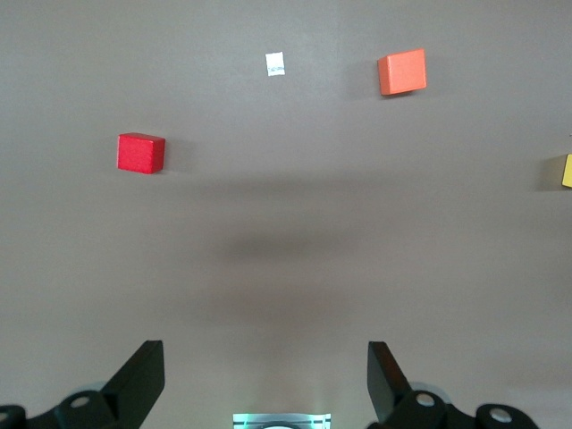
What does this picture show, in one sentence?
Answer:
It shows a plain grey surface with a few colourful blocks and a small white tag on it, seen from above a pair of black gripper fingers.
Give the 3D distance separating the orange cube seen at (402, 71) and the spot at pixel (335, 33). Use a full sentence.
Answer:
The spot at pixel (335, 33) lies at a distance from the orange cube seen at (402, 71) of about 11 centimeters.
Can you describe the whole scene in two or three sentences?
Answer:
A smooth grey surface fills the view, with blocks scattered over its upper part and a small white piece near the top. Part of another block is cut off at the right edge. Two black gripper fingers reach in from the bottom corners, with a pale teal and white object between them at the bottom edge.
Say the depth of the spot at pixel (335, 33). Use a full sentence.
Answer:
The camera is separated from the spot at pixel (335, 33) by 48 centimeters.
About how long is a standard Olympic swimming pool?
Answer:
50 metres
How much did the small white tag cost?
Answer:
The photo can't tell me that.
